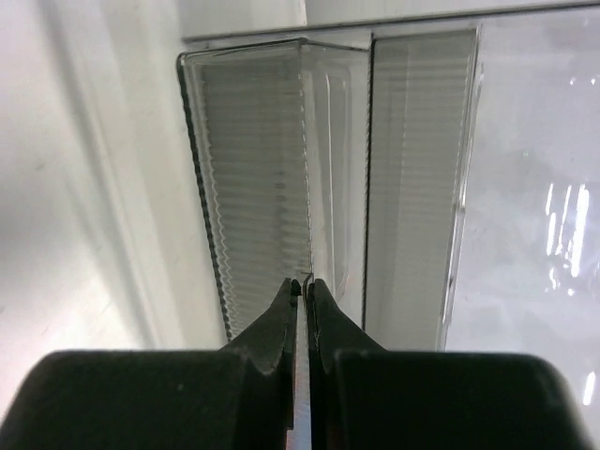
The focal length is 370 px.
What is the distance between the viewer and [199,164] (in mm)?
234

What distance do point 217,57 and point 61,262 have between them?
5.32 inches

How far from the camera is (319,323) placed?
0.09m

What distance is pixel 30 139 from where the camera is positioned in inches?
5.43

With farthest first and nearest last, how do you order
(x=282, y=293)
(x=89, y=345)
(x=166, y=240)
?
1. (x=166, y=240)
2. (x=89, y=345)
3. (x=282, y=293)

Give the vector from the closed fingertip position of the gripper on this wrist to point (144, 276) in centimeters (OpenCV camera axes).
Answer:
(-8.5, 0.3, 5.1)

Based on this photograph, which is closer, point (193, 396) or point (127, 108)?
point (193, 396)

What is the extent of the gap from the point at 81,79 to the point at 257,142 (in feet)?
0.31

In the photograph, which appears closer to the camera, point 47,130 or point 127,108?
point 47,130

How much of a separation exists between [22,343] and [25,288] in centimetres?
2.2

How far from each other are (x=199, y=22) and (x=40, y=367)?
0.24 metres

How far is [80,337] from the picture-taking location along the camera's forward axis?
166 millimetres

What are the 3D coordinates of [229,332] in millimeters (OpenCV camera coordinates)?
(-58, 81, 284)

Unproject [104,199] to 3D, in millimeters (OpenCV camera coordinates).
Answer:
(-93, -13, 171)

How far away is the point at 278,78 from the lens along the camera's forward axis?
207mm

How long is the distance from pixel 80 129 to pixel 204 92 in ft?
0.27

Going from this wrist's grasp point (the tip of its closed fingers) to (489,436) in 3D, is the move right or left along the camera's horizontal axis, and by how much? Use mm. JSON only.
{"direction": "right", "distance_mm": 17}

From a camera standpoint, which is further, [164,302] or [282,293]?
[164,302]

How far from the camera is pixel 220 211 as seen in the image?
24.3cm

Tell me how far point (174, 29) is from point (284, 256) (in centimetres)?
14.8

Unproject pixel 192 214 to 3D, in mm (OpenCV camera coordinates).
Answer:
(-71, -8, 234)

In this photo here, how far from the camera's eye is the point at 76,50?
15.1 cm

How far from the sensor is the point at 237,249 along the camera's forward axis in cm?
25.1

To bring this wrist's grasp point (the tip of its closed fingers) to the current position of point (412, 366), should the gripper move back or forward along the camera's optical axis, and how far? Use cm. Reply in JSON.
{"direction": "back", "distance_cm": 11.5}

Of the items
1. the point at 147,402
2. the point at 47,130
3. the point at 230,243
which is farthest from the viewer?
the point at 230,243

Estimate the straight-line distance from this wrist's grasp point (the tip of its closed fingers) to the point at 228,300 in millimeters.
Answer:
136

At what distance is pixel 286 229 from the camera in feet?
0.78
